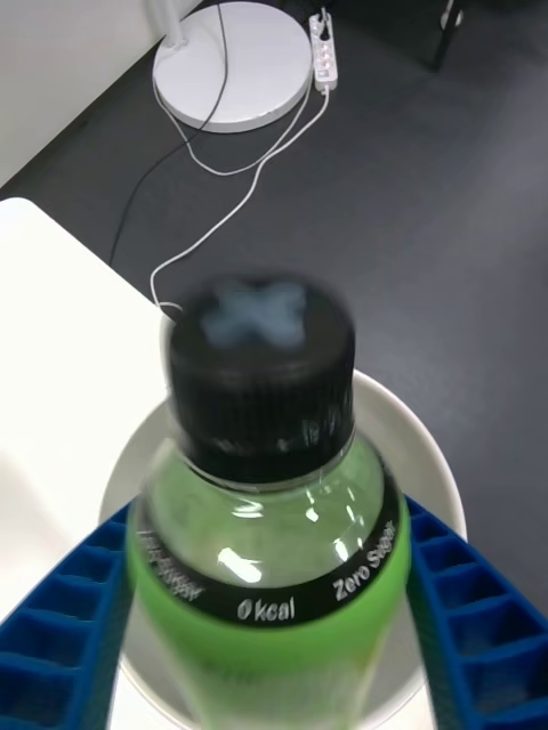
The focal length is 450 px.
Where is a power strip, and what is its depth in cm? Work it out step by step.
Location: (324, 59)
Endpoints: (313, 51), (334, 49)
Size in the image = sqrt((334 - 313)^2 + (51 - 49)^2) = 21 px
True size ≈ 7.6 cm
Depth = focal length * true size / size in the image = 450 * 7.6 / 21 = 162.9 cm
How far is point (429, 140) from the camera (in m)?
1.462
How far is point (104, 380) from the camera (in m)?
0.521
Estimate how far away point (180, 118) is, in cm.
154.9
